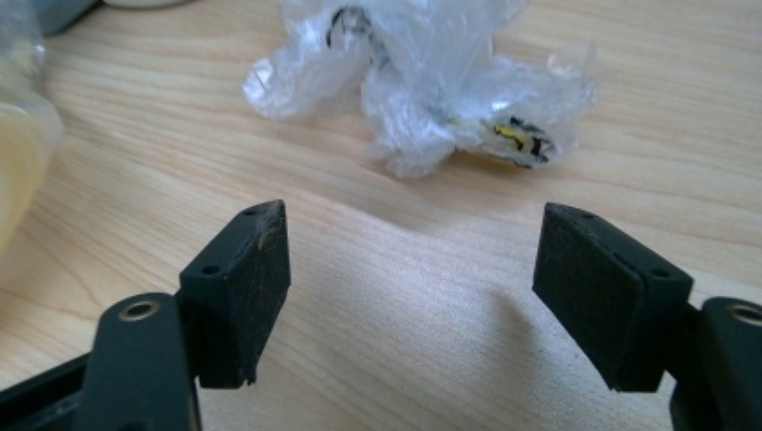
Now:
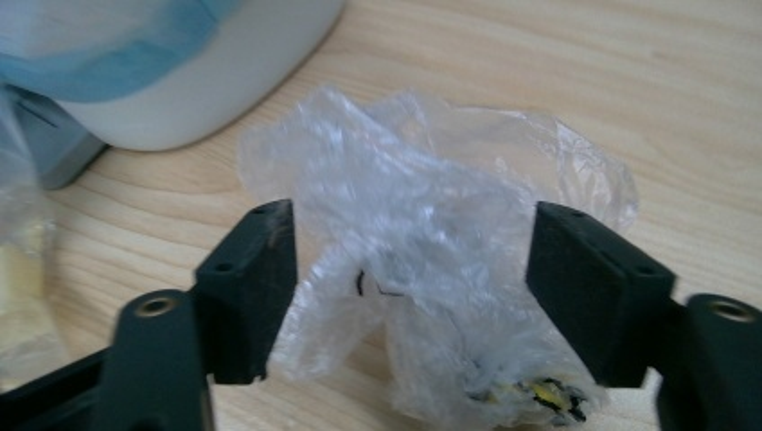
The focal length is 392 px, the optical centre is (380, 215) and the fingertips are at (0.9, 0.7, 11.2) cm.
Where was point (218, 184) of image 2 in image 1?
[208, 30]
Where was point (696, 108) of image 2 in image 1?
out of view
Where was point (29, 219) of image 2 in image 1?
[20, 41]
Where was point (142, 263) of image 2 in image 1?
[132, 87]
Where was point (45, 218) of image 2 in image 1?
[36, 44]
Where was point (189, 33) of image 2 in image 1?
out of view
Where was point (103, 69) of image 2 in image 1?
out of view
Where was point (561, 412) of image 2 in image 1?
[524, 150]
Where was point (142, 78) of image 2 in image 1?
out of view
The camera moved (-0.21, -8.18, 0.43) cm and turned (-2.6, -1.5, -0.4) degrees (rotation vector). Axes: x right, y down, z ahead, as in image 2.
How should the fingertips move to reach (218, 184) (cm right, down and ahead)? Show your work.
In image 1: (208, 30)
Lens distortion: small
Corrected for the turn = (208, 30) rotated by (2.6, 1.5, 0.4) degrees = (218, 9)
Shift in y = 9 - 184 = -175 px
Pixels from centre = 9 - 215 = -206 px
Depth = (focal length * move down - pixels from centre * move ahead) / shift = (392 * (-8.18) - (-206) * 0.43) / (-175) = (-3206.56 - (-88.58)) / (-175) = -3117.98 / (-175) = 17.8 cm
Right of the camera = (x - centre x) * depth / focal length = (218 - 380) * 17.8 / 392 = -7.4 cm
Down from the camera = (y - centre y) * depth / focal length = (184 - 215) * 17.8 / 392 = -1.4 cm
Offset = (right, down, depth) - fingertips = (-7.4, -1.4, 17.8) - (0.9, 0.7, 11.2) = (-8.3, -2.1, 6.6) cm
Between the fingers? no
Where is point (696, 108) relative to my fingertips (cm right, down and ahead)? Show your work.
In image 1: out of view, so can't triangulate
Depth by eye ≈ 18.7 cm
Right of the camera ≈ 15.3 cm
Down from the camera ≈ -5.1 cm
Offset = (right, down, depth) - fingertips = (15.3, -5.1, 18.7) - (0.9, 0.7, 11.2) = (14.4, -5.8, 7.5) cm
Between the fingers? no
